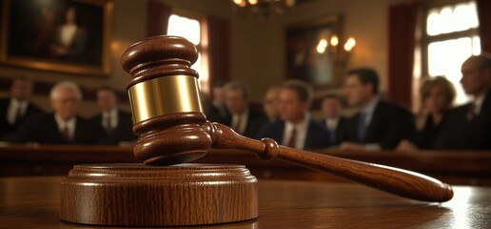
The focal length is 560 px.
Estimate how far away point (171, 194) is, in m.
0.725
